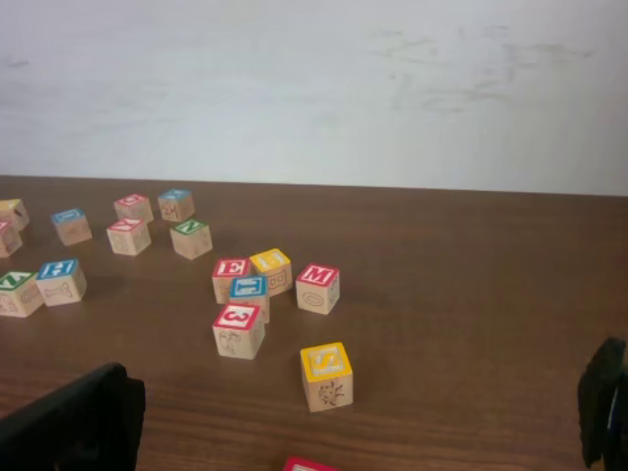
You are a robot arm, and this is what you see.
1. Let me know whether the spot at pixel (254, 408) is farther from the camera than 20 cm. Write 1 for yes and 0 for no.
1
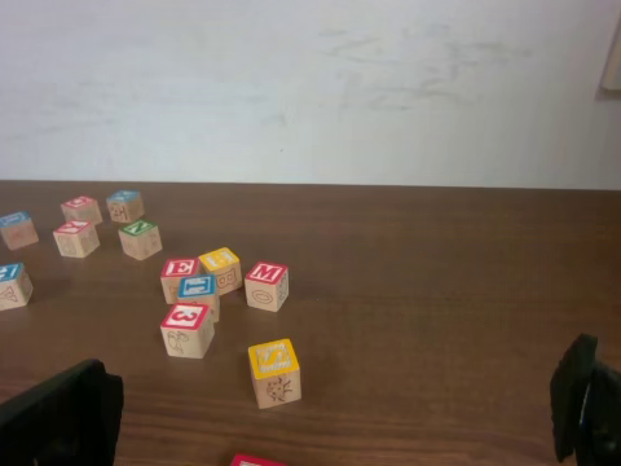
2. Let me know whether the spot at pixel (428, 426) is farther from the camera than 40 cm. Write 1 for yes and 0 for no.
0
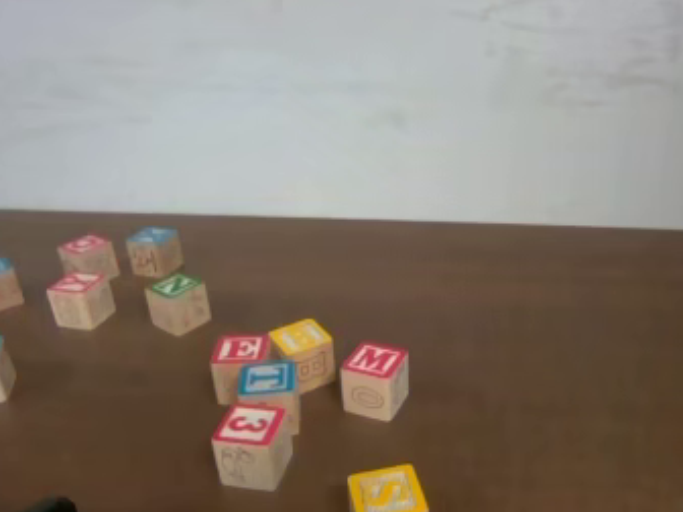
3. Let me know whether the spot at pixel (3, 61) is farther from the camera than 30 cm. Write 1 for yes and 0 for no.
1
